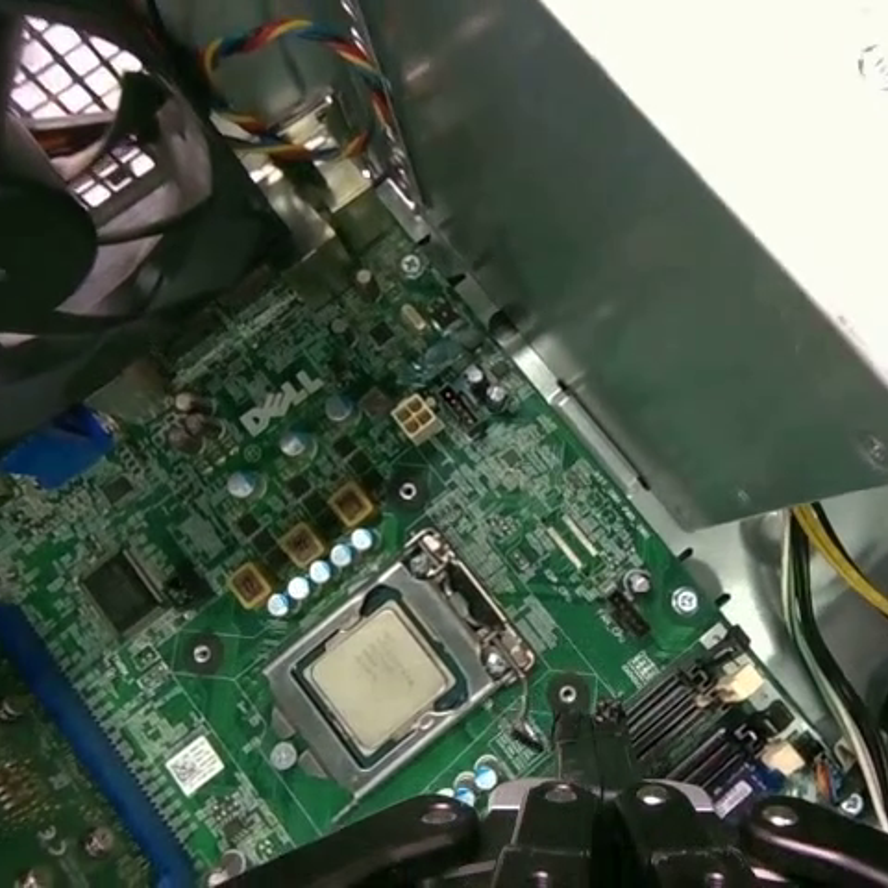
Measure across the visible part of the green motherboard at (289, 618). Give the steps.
True span ≈ 15.8 cm
Endpoints: (124, 757), (546, 405)
Apparent span = √((546 − 124)² + (757 − 405)²) = 550 px
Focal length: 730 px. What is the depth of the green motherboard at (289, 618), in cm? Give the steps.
Depth = focal length × true span ÷ apparent span = 730 × 15.8 ÷ 550 = 21.0 cm
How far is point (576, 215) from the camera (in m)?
0.128
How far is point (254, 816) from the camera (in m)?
0.204
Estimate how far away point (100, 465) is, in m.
0.219
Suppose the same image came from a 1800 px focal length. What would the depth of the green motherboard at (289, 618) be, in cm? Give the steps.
Depth = focal length × true span ÷ apparent span = 1800 × 15.8 ÷ 550 = 51.7 cm
